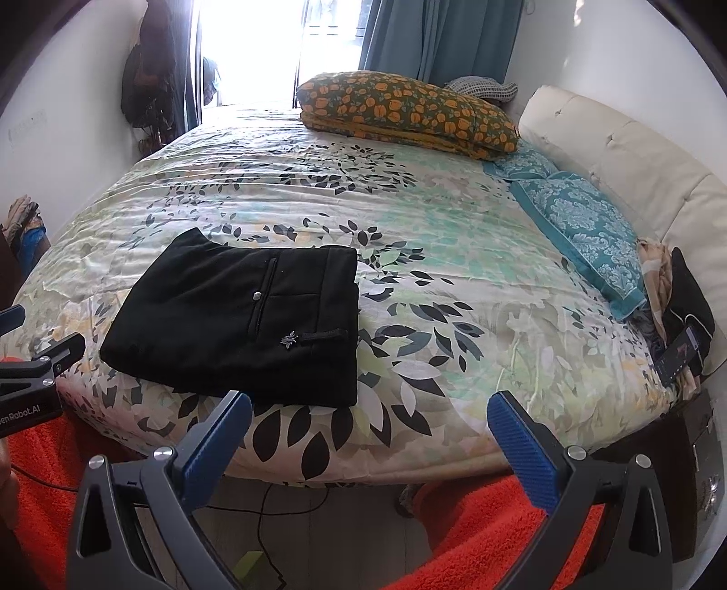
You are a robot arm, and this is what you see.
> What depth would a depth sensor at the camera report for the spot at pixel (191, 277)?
319 mm
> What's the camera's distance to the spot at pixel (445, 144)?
1013 mm
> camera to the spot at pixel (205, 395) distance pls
260 mm
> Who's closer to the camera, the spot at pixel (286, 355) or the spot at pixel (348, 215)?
The spot at pixel (286, 355)
